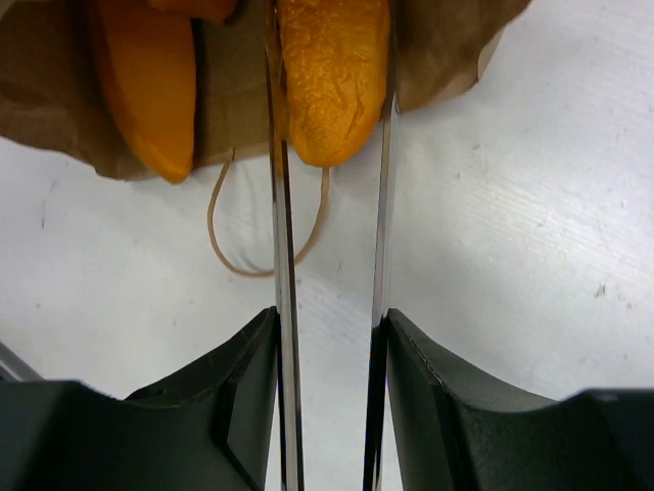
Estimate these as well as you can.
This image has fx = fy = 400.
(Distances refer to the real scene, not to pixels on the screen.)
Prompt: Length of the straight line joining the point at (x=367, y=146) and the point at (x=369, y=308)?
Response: 9.9 cm

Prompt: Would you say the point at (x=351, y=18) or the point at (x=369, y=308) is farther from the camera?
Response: the point at (x=369, y=308)

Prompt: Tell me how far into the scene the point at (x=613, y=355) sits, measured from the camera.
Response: 20.9 cm

